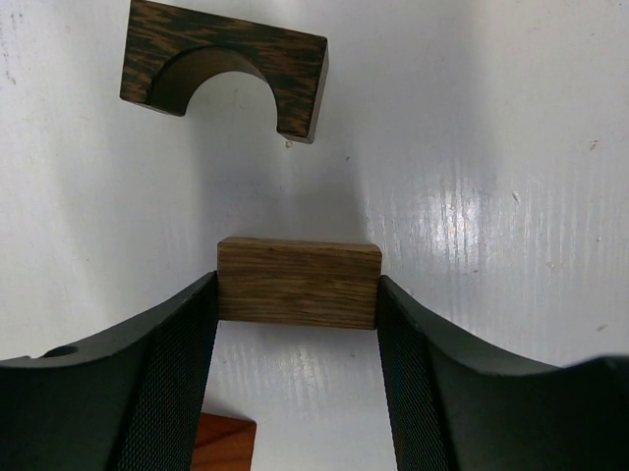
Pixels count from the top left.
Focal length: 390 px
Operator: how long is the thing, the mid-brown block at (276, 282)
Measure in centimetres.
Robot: 5.7 cm
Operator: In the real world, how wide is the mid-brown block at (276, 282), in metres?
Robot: 0.030 m
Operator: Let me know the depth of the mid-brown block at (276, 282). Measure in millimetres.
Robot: 139 mm
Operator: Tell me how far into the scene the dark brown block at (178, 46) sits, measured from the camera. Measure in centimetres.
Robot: 11.4 cm
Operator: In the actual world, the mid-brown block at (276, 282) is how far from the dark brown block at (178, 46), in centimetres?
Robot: 8.2 cm
